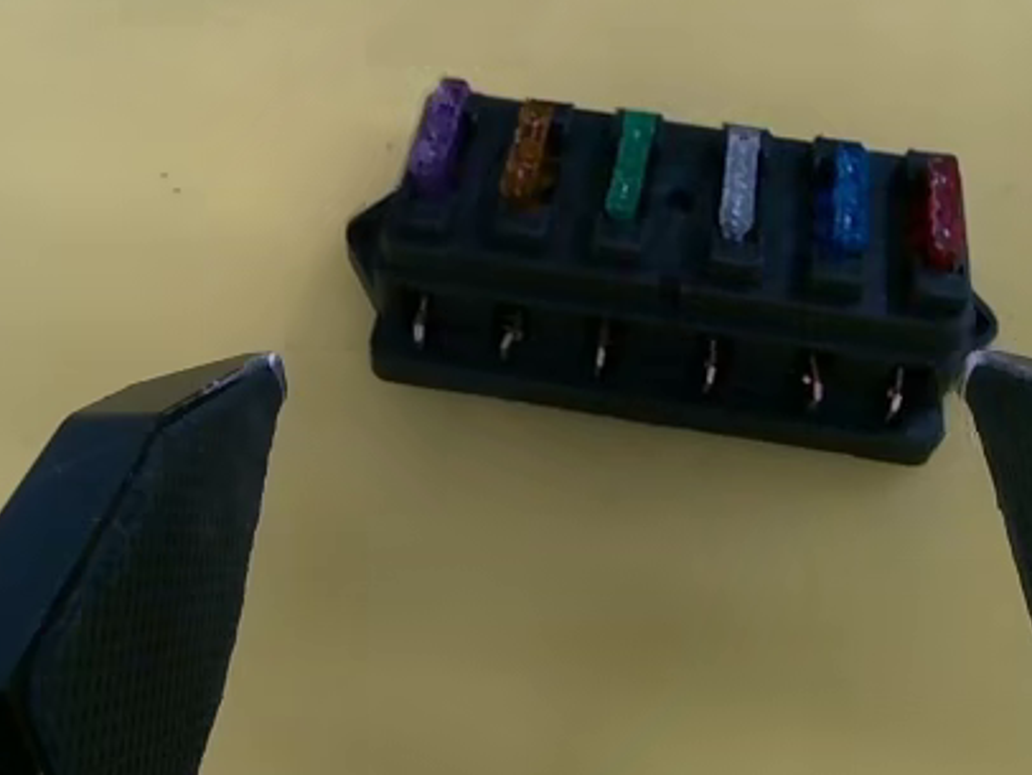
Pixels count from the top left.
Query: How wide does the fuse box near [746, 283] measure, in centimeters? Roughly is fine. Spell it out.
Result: five centimetres
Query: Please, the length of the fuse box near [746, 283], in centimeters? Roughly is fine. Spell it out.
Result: eleven centimetres
